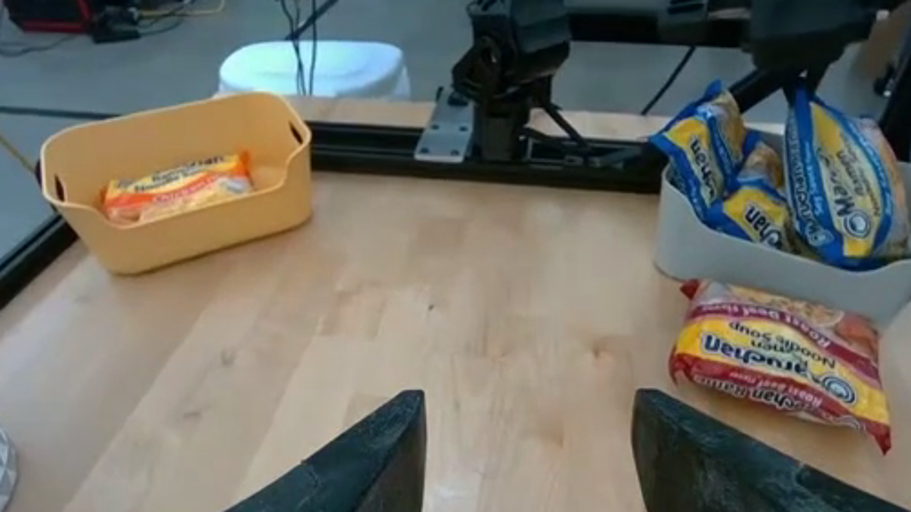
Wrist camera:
Q: What's the planar correction from the current tool axis to the blue-and-yellow packet @ (846, 186)?
A: Move 23.9 cm to the right and 0.6 cm up.
